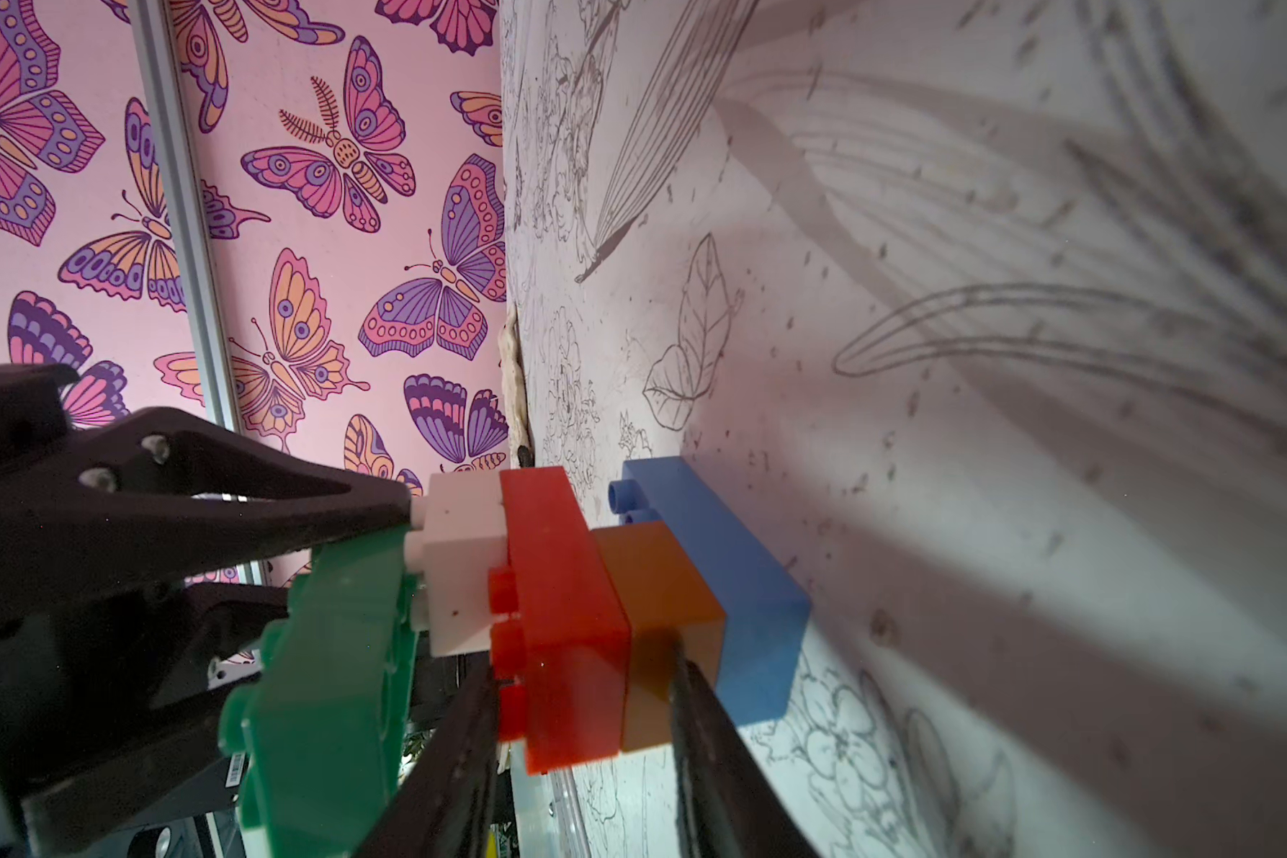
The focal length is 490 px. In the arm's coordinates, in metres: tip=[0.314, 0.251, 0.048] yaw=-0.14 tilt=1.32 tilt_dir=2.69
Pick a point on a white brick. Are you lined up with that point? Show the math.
White brick: at (462, 563)
Going straight down, the gripper lands at: (587, 693)
Offset right in the image ≈ -0.025 m
Offset up in the image ≈ 0.016 m
Image right, in the arm's axes = (cos(yaw), sin(yaw)) = (cos(-0.14), sin(-0.14)) = (0.990, -0.140)
Image up, in the arm's axes = (-sin(yaw), cos(yaw)) = (0.140, 0.990)
Move = offset right · image right + offset up · image up = -0.025 · (0.990, -0.140) + 0.016 · (0.140, 0.990) = (-0.023, 0.019) m
Goal = tip + move = (0.314, 0.251) + (-0.023, 0.019) = (0.291, 0.270) m
Length of the move = √((-0.023)² + 0.019²) = 0.030 m
Lined up (within 0.02 m)? 0.030 ≥ 0.02, so no
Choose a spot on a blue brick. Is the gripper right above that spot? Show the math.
Blue brick: at (719, 554)
Going straight down, the gripper lands at: (587, 693)
Offset right in the image ≈ -0.010 m (as if seen from straight overhead; perspective puts the point's pixel right of the landing spot)
Offset up in the image ≈ 0.019 m
Image right, in the arm's axes = (cos(yaw), sin(yaw)) = (cos(-0.14), sin(-0.14)) = (0.990, -0.140)
Image up, in the arm's axes = (-sin(yaw), cos(yaw)) = (0.140, 0.990)
Move = offset right · image right + offset up · image up = -0.010 · (0.990, -0.140) + 0.019 · (0.140, 0.990) = (-0.007, 0.020) m
Goal = tip + move = (0.314, 0.251) + (-0.007, 0.020) = (0.307, 0.271) m
Length of the move = √((-0.007)² + 0.020²) = 0.021 m
Lined up (within 0.02 m)? 0.021 ≥ 0.02, so no
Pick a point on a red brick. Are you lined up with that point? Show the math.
Red brick: at (563, 592)
Going straight down, the gripper lands at: (587, 693)
Offset right in the image ≈ -0.005 m
Offset up in the image ≈ 0.016 m
Image right, in the arm's axes = (cos(yaw), sin(yaw)) = (cos(-0.14), sin(-0.14)) = (0.990, -0.140)
Image up, in the arm's axes = (-sin(yaw), cos(yaw)) = (0.140, 0.990)
Move = offset right · image right + offset up · image up = -0.005 · (0.990, -0.140) + 0.016 · (0.140, 0.990) = (-0.003, 0.017) m
Goal = tip + move = (0.314, 0.251) + (-0.003, 0.017) = (0.311, 0.268) m
Length of the move = √((-0.003)² + 0.017²) = 0.017 m
Lined up (within 0.02 m)? 0.017 < 0.02, so yes
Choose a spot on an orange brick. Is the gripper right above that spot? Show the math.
Orange brick: at (659, 585)
Going straight down, the gripper lands at: (587, 693)
Offset right in the image ≈ -0.003 m
Offset up in the image ≈ 0.017 m
Image right, in the arm's axes = (cos(yaw), sin(yaw)) = (cos(-0.14), sin(-0.14)) = (0.990, -0.140)
Image up, in the arm's axes = (-sin(yaw), cos(yaw)) = (0.140, 0.990)
Move = offset right · image right + offset up · image up = -0.003 · (0.990, -0.140) + 0.017 · (0.140, 0.990) = (-0.001, 0.017) m
Goal = tip + move = (0.314, 0.251) + (-0.001, 0.017) = (0.313, 0.268) m
Length of the move = √((-0.001)² + 0.017²) = 0.017 m
Lined up (within 0.02 m)? 0.017 < 0.02, so yes
